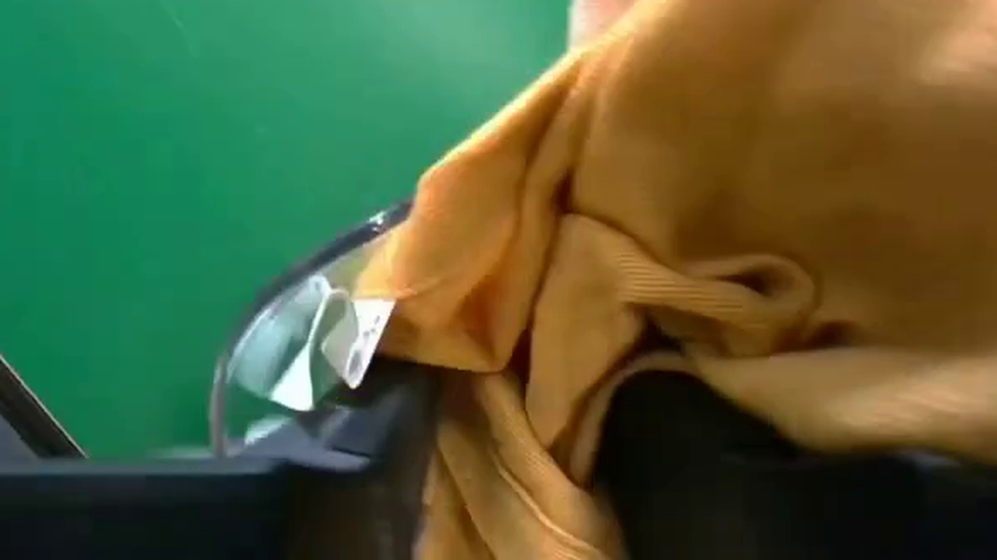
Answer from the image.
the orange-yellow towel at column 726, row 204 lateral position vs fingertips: 1.0 in right
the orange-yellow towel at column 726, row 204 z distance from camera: 3.0 in
